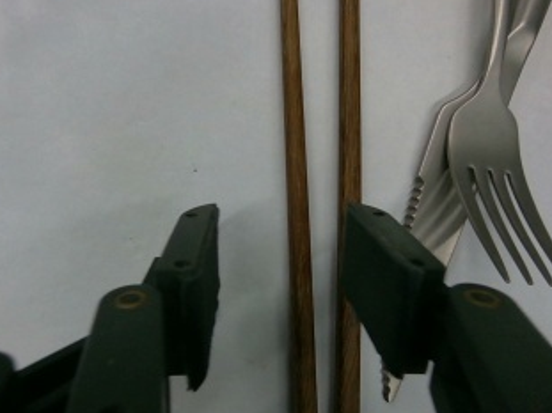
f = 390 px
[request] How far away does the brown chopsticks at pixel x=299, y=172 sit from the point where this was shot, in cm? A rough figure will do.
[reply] The brown chopsticks at pixel x=299, y=172 sits about 12 centimetres away.
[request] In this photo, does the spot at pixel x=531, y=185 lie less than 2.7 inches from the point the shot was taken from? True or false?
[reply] false
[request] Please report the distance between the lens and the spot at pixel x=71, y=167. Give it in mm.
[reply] 115 millimetres, roughly.
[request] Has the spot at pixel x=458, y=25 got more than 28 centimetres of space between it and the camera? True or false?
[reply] false
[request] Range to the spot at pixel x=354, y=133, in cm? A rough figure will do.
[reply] Close to 13 centimetres.
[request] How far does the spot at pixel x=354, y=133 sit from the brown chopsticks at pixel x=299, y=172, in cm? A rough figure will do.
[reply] I'd say 2 centimetres.
